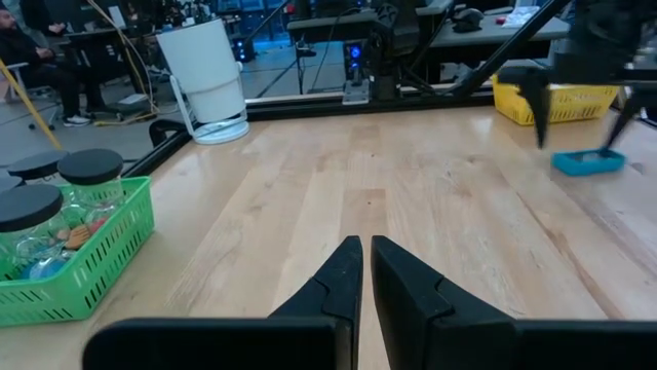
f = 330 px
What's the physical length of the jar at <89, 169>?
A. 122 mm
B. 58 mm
B
